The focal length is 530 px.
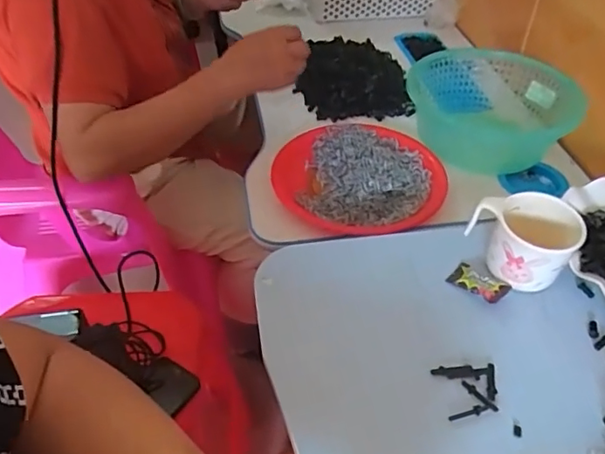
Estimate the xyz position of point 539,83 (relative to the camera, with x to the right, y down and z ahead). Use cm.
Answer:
(36.5, -22.1, 82.3)

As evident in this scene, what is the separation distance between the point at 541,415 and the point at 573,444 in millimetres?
30

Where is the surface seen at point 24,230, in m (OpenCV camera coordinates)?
(-0.566, 0.008, 1.083)

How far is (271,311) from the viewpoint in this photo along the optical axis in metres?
0.511

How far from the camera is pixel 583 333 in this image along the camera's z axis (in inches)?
19.41

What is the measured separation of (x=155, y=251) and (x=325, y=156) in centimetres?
37.5

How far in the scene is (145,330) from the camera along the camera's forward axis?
0.796m

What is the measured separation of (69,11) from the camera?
2.736 ft

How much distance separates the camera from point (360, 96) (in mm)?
895

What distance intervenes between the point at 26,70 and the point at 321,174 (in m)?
0.511

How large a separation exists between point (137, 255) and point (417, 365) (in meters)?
0.663

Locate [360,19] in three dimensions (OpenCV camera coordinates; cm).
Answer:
(12.8, -45.4, 116.8)

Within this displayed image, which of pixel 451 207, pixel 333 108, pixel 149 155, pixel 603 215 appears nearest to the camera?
pixel 603 215

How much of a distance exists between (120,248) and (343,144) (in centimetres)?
45.0

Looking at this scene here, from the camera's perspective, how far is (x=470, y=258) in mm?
548

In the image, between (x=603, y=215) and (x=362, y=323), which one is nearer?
(x=362, y=323)

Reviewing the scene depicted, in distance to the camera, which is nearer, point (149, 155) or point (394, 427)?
point (394, 427)

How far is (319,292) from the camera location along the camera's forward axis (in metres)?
0.520

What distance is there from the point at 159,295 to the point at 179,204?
0.576 ft

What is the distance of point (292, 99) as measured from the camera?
0.912 metres

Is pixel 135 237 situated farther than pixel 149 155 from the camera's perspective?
Yes

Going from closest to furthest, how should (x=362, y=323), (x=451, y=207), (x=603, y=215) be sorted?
(x=362, y=323) < (x=603, y=215) < (x=451, y=207)

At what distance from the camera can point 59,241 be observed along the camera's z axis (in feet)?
3.600
